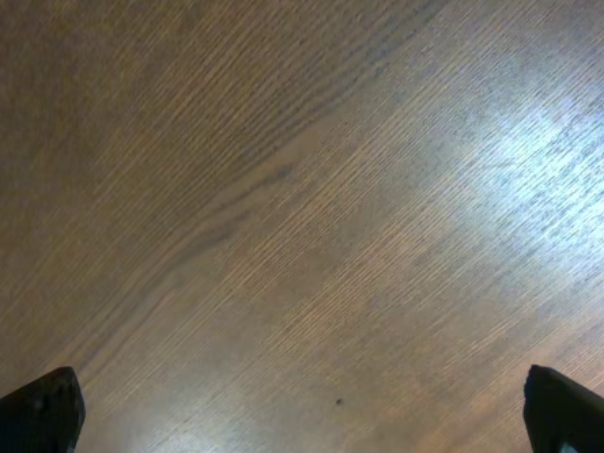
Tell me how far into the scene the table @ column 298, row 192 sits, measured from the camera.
approximately 10.1in
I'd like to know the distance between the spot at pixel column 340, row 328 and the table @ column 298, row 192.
approximately 3.9in
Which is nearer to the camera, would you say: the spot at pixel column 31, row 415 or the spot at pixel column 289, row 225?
the spot at pixel column 31, row 415
